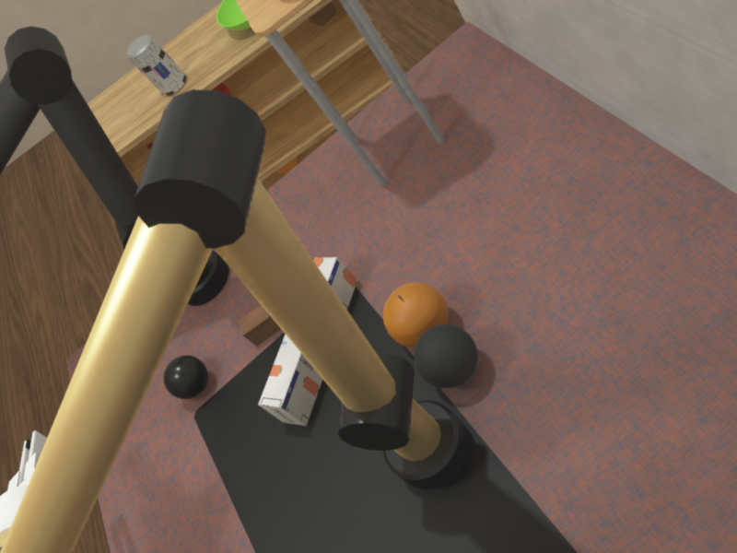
The estimated depth of the block at (x=258, y=325) from the camera is 97.9 centimetres.
Of the spot at (x=684, y=502) and the ball at (x=445, y=356), the one nearer the lens is the spot at (x=684, y=502).
The camera is separated from the spot at (x=428, y=476) by 74.5 centimetres.
Of the spot at (x=40, y=100) and the spot at (x=52, y=464), the camera is closer to the spot at (x=52, y=464).
Looking through the camera, the spot at (x=99, y=405) is about 50.2 centimetres away.
The camera sees the spot at (x=439, y=377) at a depth of 78.2 centimetres.
